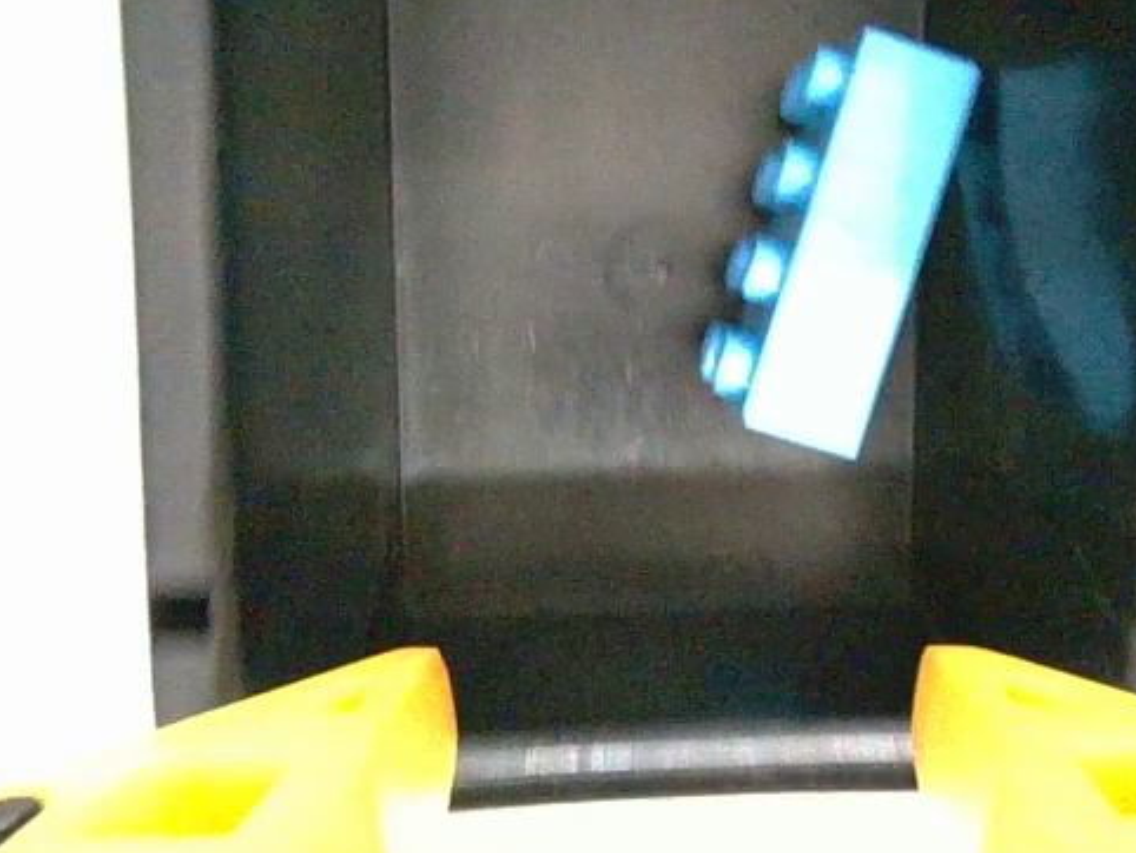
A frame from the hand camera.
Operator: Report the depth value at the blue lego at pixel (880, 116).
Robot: 14.4 cm.
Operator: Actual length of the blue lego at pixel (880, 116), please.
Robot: 6.5 cm.
